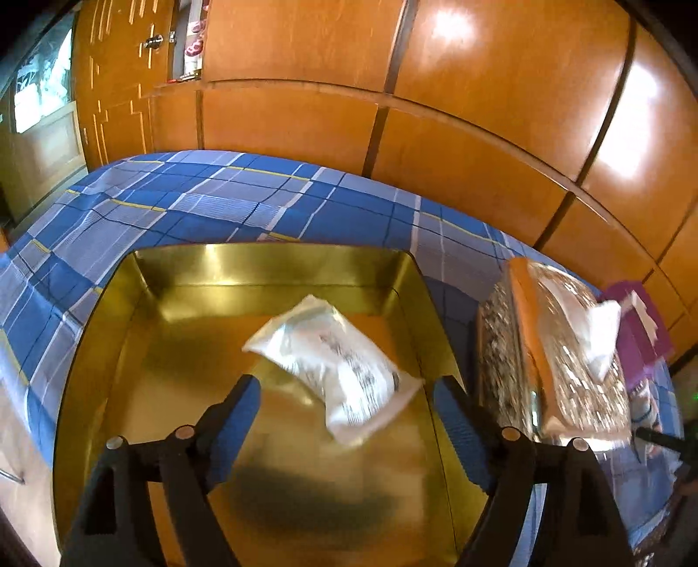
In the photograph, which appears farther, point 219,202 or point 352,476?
point 219,202

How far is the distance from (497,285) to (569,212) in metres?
0.38

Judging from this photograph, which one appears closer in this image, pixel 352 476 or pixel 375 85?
pixel 352 476

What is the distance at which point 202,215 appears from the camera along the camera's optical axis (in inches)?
12.08

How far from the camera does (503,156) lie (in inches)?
13.86

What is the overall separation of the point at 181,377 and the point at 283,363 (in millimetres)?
91

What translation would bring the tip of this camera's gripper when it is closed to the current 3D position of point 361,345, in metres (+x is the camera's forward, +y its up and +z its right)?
(0.060, 0.005, 0.011)

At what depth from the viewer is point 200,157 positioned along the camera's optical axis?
42.8cm

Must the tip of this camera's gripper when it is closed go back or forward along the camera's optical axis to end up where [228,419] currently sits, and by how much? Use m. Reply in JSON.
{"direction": "back", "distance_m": 0.053}

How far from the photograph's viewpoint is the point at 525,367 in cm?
13.9

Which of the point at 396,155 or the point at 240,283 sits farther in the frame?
the point at 396,155

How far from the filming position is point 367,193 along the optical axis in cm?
39.8

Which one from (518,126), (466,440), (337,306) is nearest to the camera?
(466,440)

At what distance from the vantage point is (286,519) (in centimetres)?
13.1

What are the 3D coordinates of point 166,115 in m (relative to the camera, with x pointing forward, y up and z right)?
(0.409, 0.449, -0.430)

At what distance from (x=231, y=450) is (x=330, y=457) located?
0.11 m

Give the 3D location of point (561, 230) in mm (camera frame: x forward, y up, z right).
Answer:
(403, 149, 438)

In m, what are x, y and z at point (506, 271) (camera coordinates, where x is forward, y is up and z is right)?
(0.204, 0.029, 0.140)

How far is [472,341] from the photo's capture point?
0.25 meters

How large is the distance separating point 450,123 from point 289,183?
284mm

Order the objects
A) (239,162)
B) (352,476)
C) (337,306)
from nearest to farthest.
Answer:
(352,476), (337,306), (239,162)

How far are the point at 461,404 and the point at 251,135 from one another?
1.850ft

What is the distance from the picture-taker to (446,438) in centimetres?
17.2

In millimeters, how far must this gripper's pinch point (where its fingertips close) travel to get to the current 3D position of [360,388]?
42

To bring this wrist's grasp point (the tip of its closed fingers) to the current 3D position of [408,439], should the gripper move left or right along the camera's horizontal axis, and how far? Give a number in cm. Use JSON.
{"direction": "right", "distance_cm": 4.6}

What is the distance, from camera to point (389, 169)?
43.8 centimetres

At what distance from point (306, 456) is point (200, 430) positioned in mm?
116
